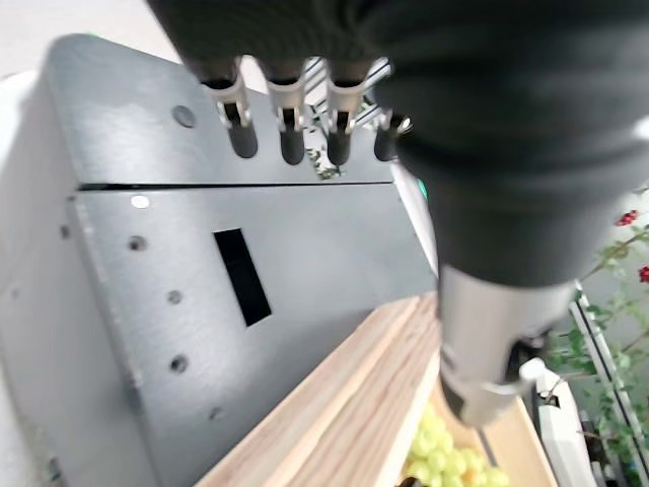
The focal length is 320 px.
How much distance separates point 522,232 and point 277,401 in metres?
0.282

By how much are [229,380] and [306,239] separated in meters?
0.210

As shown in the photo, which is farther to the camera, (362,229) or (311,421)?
(362,229)

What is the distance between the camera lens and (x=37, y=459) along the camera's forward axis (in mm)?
453

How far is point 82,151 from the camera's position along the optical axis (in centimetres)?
23.7

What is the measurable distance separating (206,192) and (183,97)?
109mm

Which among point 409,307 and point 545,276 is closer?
point 545,276

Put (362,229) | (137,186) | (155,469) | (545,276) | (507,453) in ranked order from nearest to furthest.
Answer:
1. (545,276)
2. (155,469)
3. (137,186)
4. (507,453)
5. (362,229)

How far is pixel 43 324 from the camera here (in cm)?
30.5

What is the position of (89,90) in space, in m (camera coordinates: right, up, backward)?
(-0.197, 0.139, -0.258)

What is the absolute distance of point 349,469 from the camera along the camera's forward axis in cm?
16.5

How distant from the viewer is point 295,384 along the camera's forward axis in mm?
315

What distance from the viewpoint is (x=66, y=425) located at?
31.3cm

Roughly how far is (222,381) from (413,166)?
249 millimetres

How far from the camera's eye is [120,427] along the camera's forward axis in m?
0.231

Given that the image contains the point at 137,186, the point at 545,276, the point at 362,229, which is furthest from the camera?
the point at 362,229

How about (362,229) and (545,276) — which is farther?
(362,229)

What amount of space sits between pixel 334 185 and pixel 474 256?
48.9cm

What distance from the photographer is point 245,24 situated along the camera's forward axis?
66 mm

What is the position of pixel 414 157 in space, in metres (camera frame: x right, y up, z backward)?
(0.017, 0.021, -0.064)

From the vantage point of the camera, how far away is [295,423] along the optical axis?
23.9 cm

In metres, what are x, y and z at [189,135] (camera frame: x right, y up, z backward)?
(-0.145, 0.128, -0.324)

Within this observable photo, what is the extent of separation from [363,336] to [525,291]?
32.4 centimetres
